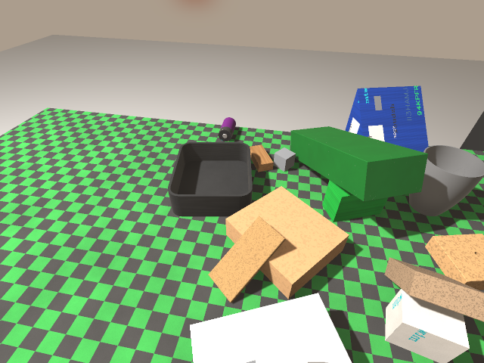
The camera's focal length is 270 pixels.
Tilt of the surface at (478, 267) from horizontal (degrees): 0
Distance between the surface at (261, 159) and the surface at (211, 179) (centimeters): 8.9
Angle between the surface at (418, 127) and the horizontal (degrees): 46
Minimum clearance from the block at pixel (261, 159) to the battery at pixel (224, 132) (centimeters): 4.8
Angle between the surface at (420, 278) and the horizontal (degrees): 44
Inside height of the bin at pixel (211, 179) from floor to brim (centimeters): 3.5
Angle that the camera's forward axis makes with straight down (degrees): 49
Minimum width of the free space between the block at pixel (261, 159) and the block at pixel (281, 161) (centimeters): 0.5
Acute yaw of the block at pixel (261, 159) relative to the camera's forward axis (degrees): 17
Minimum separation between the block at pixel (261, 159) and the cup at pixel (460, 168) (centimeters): 19.8
